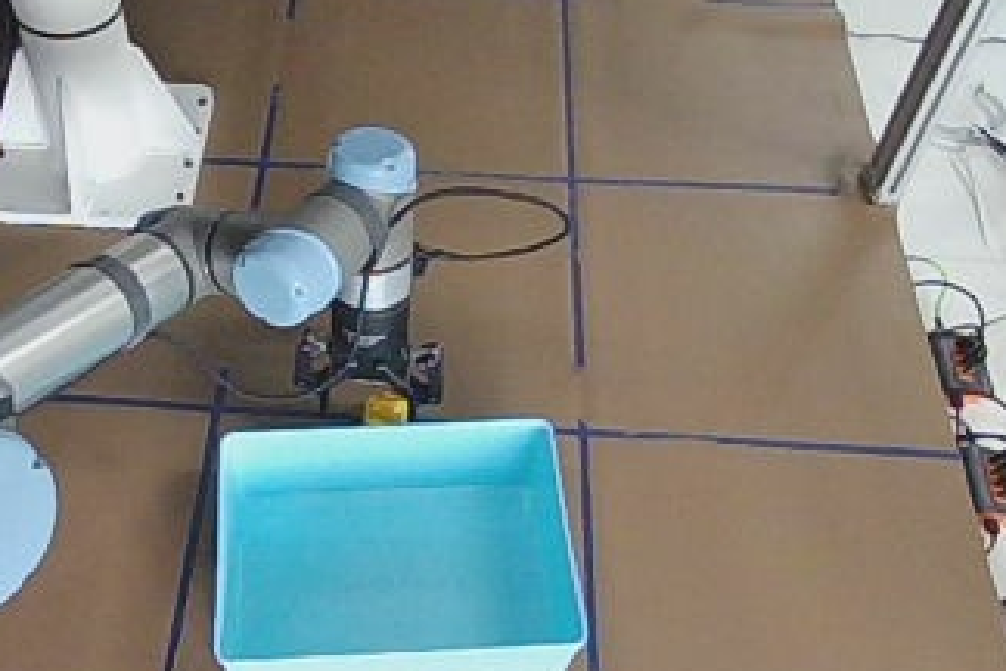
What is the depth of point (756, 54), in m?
1.62
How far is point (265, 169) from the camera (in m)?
1.48
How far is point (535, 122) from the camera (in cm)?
153.4
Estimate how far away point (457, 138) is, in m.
1.51
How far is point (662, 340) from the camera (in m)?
1.31
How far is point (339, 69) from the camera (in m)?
1.60
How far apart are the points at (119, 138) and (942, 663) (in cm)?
108.4
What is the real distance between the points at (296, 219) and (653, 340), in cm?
54.8
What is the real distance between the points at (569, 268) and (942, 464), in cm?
46.5
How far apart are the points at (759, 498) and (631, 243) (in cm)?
37.7
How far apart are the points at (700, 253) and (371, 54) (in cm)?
56.2
